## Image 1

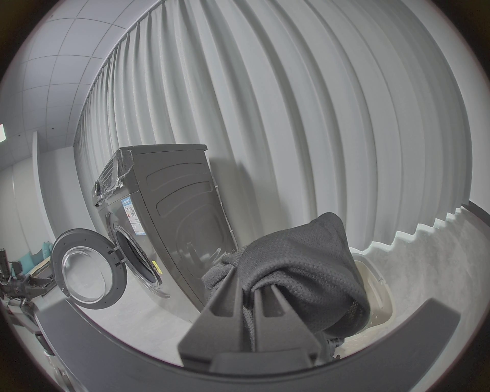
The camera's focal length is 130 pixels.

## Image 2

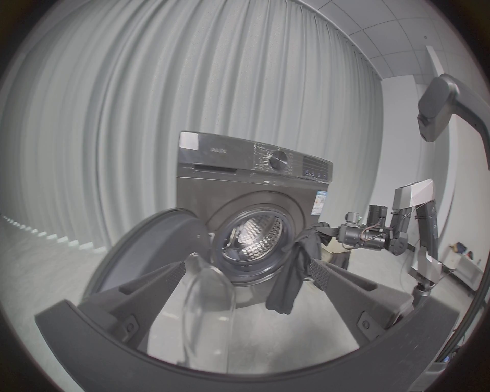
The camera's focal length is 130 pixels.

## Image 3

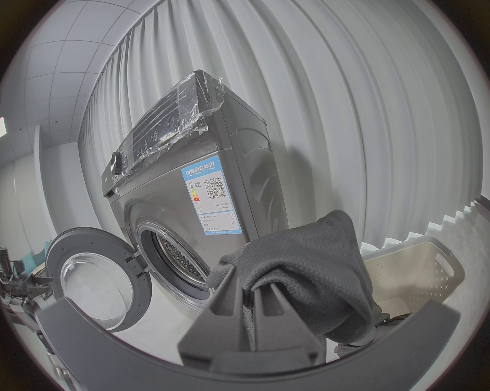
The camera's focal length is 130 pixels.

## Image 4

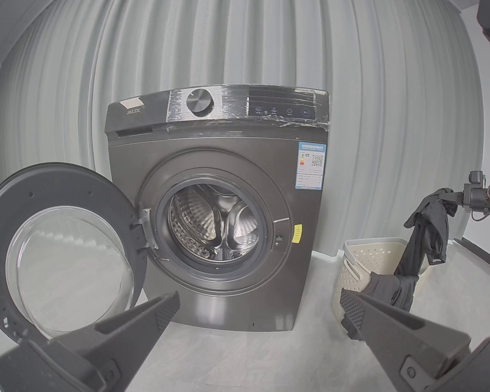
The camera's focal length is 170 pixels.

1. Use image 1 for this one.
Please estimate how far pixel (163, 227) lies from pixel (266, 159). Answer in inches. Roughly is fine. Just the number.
23
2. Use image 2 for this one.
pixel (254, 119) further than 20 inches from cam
Yes
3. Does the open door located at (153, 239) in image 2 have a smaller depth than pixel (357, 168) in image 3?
Yes
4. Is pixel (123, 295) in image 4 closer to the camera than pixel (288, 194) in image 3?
Yes
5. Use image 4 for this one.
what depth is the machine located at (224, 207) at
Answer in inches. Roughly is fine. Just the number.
28
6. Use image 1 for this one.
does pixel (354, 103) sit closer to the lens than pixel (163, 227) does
No
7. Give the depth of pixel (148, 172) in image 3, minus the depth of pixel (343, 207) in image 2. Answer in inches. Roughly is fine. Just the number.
-53
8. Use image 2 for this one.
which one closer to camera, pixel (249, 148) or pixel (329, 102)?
pixel (249, 148)
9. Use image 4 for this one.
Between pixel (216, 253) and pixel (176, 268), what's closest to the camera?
pixel (176, 268)
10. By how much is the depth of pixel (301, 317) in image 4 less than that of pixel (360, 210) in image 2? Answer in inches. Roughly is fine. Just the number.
44
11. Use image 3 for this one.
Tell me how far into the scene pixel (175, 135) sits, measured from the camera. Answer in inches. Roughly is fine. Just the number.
6
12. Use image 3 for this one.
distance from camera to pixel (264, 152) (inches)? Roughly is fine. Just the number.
14
